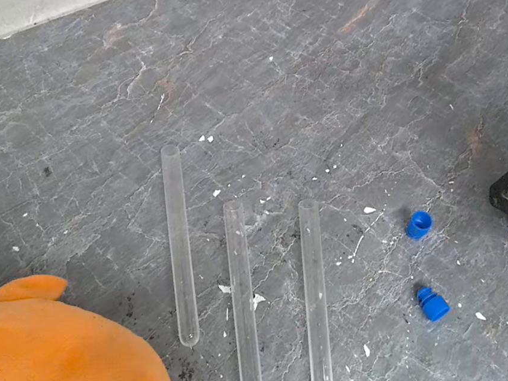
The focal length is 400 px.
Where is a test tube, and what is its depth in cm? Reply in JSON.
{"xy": [173, 169], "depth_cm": 33.3}
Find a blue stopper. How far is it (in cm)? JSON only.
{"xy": [437, 307], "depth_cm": 27.1}
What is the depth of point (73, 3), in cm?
42.5
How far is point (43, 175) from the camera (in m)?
0.331
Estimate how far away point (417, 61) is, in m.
0.395
